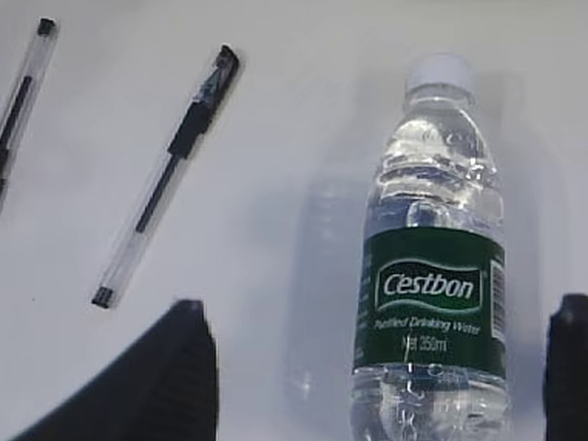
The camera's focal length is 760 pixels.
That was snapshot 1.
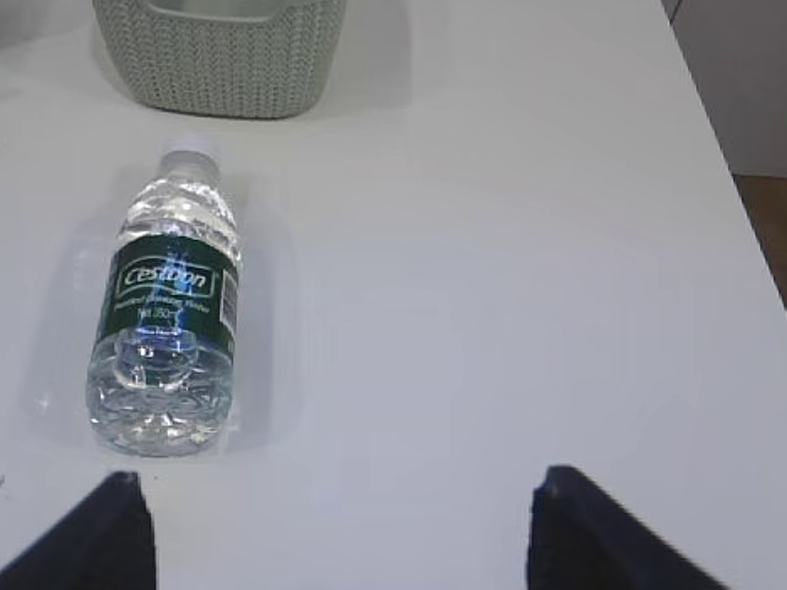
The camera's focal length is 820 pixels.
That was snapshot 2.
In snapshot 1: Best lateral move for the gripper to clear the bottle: left.
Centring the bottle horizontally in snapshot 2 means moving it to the right.
